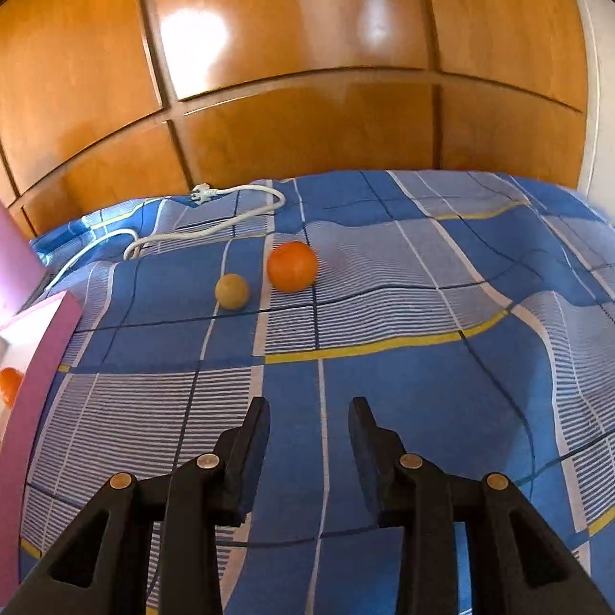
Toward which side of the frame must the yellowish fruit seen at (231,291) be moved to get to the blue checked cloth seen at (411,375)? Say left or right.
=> Right
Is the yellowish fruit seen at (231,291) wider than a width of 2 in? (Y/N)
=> N
